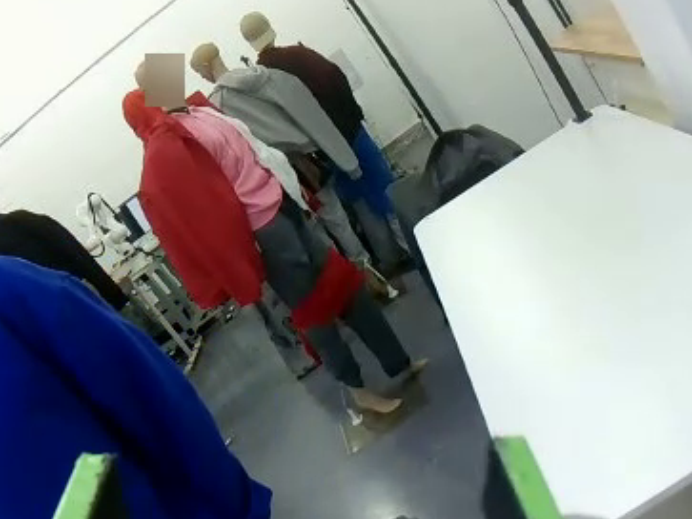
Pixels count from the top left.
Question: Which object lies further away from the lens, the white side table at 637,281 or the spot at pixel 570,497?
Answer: the white side table at 637,281

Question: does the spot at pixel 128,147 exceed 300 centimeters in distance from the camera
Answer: yes

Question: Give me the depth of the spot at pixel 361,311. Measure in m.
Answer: around 2.750 meters

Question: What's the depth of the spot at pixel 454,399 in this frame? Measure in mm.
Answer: around 2508 millimeters

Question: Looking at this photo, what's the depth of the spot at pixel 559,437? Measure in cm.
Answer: around 78.8 centimeters

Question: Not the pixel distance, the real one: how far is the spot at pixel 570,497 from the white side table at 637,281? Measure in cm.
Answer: around 38.9 centimeters

